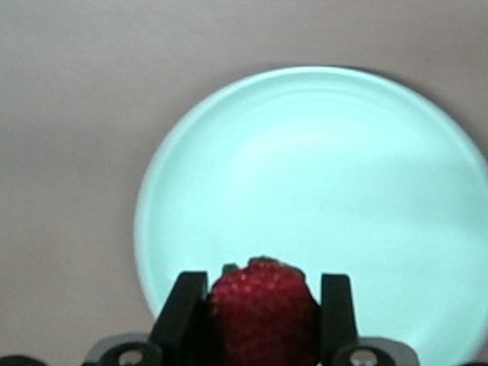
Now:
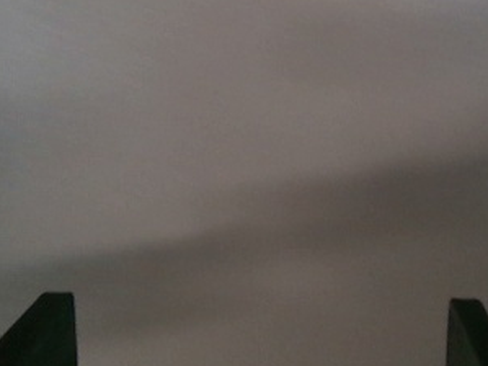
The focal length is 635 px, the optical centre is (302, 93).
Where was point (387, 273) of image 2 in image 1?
out of view
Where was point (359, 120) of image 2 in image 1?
out of view
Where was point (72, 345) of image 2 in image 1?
on the gripper
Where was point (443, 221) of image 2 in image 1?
out of view
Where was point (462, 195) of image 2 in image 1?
out of view
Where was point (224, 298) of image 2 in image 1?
out of view
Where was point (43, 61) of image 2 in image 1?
out of view
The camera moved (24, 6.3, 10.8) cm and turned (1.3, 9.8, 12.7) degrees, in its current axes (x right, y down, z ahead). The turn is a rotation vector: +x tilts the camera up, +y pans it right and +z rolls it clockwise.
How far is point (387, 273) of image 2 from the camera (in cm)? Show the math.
In image 1: out of view, so can't triangulate
Estimated depth ≈ 28.4 cm
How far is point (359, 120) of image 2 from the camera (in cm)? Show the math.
In image 1: out of view, so can't triangulate
Estimated depth ≈ 27.6 cm
